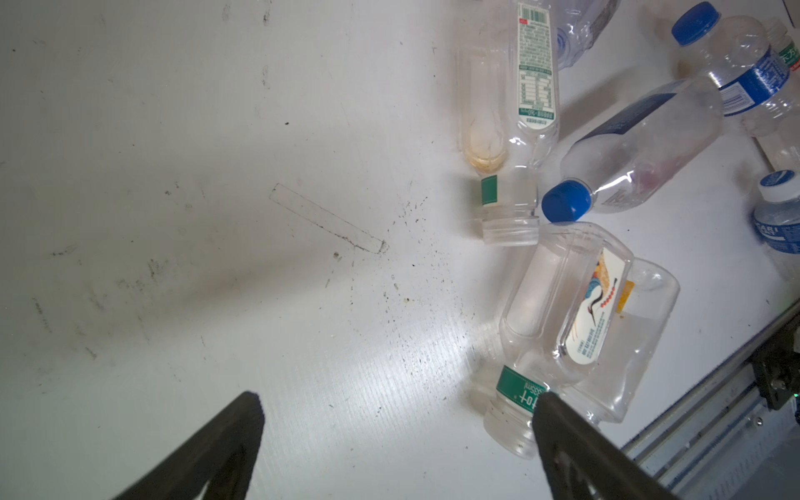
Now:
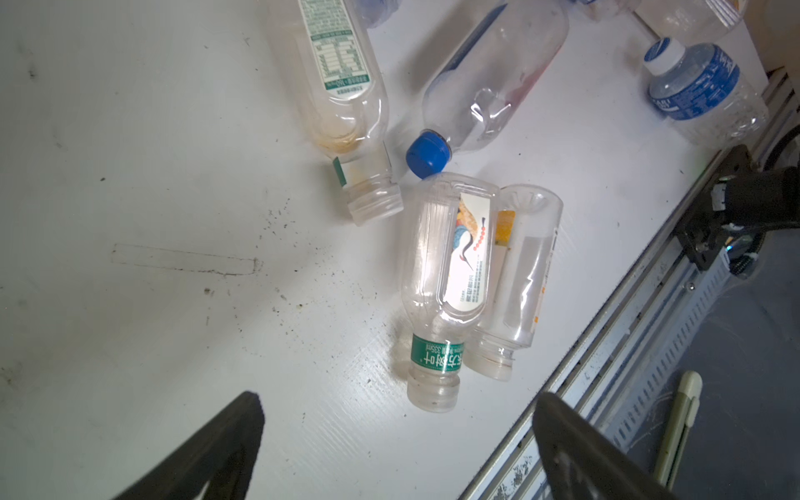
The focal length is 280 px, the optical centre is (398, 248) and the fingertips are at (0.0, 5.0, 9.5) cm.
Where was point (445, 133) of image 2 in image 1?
[589, 187]
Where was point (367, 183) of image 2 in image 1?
[510, 208]
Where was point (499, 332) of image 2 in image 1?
[598, 397]
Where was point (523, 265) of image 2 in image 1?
[631, 338]
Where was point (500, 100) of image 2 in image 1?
[654, 175]
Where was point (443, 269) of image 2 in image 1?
[571, 314]
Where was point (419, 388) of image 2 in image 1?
[506, 425]
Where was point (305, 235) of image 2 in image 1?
[430, 235]
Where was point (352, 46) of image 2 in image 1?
[548, 85]
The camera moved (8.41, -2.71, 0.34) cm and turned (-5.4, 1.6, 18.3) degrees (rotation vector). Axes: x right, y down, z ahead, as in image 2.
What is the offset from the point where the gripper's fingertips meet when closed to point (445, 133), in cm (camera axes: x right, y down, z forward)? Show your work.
In image 1: (589, 187)
Lens distortion: small
Corrected for the turn = (589, 187) rotated by (5.4, -1.6, -18.3) degrees = (551, 103)
Parallax in x = 551 - 445 = 106 px
Pixels from centre = 551 - 398 = 153 px
Depth = (focal length × move right - pixels from centre × move ahead) / parallax = (280 × 8.41 - 153 × 0.34) / 106 = (2354.8 - 52.02) / 106 = 2302.78 / 106 = 21.7 cm
Right of the camera ≈ 3.6 cm
Down from the camera ≈ -8.4 cm
Offset = (right, down, depth) - fingertips = (3.6, -8.4, 21.7) - (0.0, 5.0, 9.5) = (3.6, -13.4, 12.2) cm
Is that point where the fingertips would close? no
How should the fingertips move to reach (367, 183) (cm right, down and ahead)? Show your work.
In image 1: (510, 208)
Lens distortion: small
Corrected for the turn = (510, 208) rotated by (5.4, -1.6, -18.3) degrees = (481, 149)
Parallax in x = 481 - 367 = 114 px
Pixels from centre = 481 - 398 = 83 px
Depth = (focal length × move right - pixels from centre × move ahead) / parallax = (280 × 8.41 - 83 × 0.34) / 114 = (2354.8 - 28.22) / 114 = 2326.58 / 114 = 20.4 cm
Right of the camera ≈ -2.3 cm
Down from the camera ≈ -4.5 cm
Offset = (right, down, depth) - fingertips = (-2.3, -4.5, 20.4) - (0.0, 5.0, 9.5) = (-2.3, -9.5, 10.9) cm
Is that point where the fingertips would close? no
